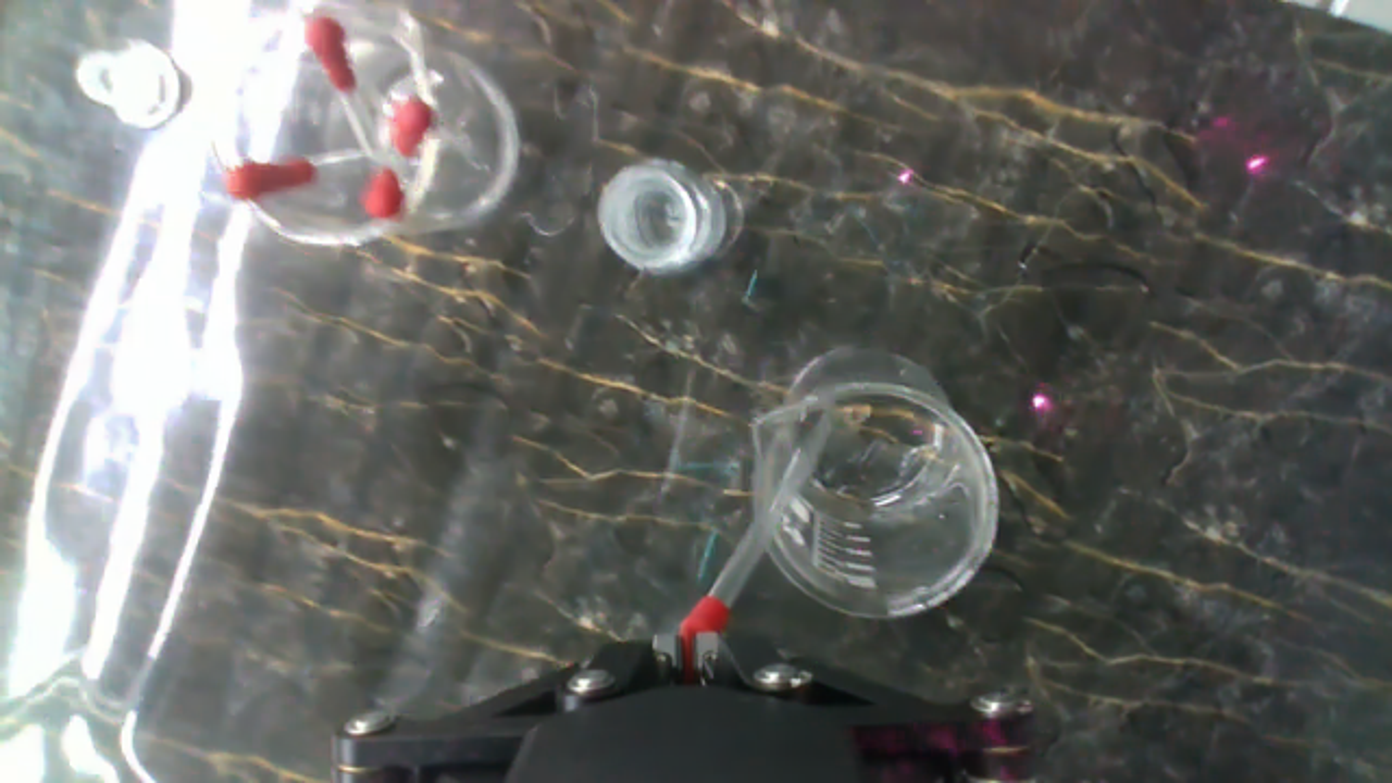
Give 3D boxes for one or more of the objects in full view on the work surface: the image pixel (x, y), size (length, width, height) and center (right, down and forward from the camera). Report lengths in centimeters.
- clear glass beaker: [897, 512]; [9.1, 7.9, 10.6]; [7.8, 3.4, 40.2] cm

